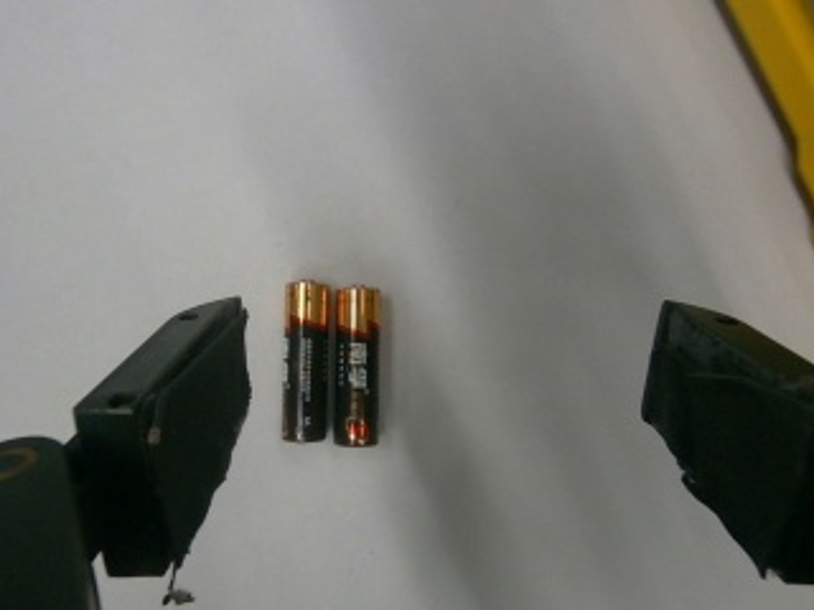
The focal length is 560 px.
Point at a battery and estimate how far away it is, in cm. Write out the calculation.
Position in the image: (357, 415)
Edges: (355, 446), (359, 286)
Size in the image = sqrt((359 - 355)^2 + (446 - 286)^2) = 160 px
True size ≈ 4.9 cm
Distance = focal length * true size / size in the image = 560 * 4.9 / 160 = 17.1 cm
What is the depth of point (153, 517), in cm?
6.9
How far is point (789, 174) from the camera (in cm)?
19.9
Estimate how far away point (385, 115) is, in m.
0.191
